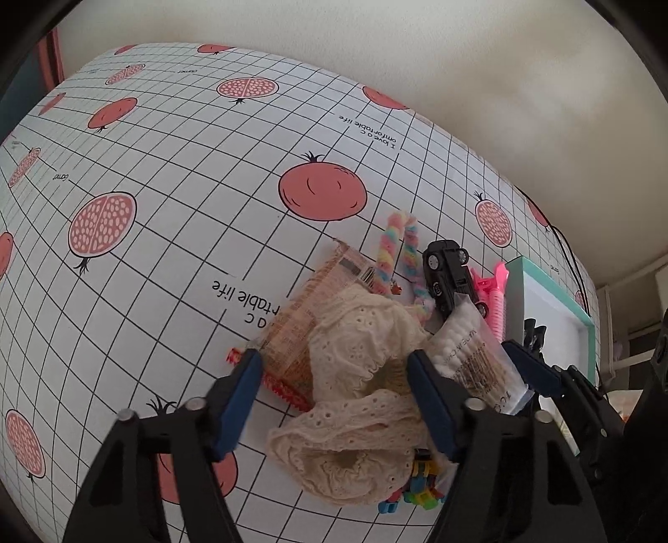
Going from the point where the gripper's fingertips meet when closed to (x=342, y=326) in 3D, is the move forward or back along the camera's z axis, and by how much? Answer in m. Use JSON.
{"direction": "back", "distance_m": 0.029}

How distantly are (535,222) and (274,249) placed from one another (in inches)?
14.19

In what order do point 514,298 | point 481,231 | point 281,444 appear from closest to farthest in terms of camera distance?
point 281,444
point 514,298
point 481,231

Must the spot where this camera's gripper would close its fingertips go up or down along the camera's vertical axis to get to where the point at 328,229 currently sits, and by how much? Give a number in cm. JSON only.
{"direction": "up", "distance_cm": 7.5}

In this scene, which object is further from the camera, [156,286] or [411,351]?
[156,286]

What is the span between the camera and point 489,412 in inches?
2.57

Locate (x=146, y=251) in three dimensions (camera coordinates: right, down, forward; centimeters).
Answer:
(-12.3, -2.3, 13.6)

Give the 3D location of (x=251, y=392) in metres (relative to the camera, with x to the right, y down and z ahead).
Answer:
(-0.033, 0.044, 0.096)

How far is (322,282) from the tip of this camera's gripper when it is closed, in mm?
38

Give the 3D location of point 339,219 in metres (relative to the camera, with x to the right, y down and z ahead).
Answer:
(0.005, -0.048, 0.182)

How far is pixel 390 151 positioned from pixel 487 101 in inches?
8.80

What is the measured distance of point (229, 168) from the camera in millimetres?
172

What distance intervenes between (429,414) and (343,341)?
44 millimetres

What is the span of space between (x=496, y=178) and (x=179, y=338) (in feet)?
1.274

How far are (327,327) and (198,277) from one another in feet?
0.298

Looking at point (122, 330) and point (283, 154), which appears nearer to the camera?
point (122, 330)

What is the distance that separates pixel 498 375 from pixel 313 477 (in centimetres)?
11.4

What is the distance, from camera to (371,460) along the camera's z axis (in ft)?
0.329

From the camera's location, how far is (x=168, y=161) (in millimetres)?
160

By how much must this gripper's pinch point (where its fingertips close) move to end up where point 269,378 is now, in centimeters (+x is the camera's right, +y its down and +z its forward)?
(-3.2, 1.2, -0.8)

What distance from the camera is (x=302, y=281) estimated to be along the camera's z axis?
0.159 metres

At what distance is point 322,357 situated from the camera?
4.01 inches

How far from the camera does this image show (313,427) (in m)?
0.095

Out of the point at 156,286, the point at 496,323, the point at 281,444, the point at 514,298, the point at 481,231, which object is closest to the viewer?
the point at 281,444

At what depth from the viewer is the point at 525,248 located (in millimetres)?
248

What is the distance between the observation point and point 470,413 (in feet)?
0.217

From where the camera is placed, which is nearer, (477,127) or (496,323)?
(496,323)
